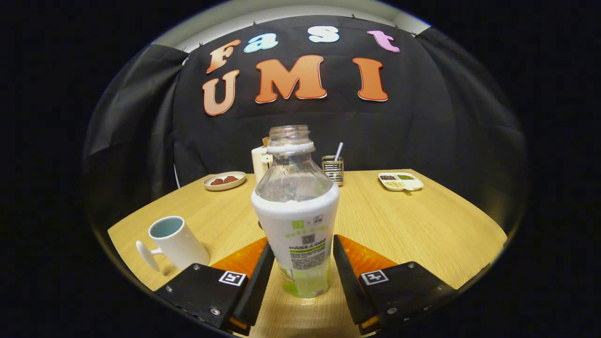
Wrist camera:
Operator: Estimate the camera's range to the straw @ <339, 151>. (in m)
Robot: 0.541 m.
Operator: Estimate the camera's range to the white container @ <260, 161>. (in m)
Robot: 0.421 m.
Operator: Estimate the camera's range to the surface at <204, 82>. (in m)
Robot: 0.664 m.
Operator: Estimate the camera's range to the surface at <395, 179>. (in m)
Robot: 0.458 m.
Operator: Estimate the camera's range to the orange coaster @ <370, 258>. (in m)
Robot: 0.093 m.
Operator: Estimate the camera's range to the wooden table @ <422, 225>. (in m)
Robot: 0.224 m.
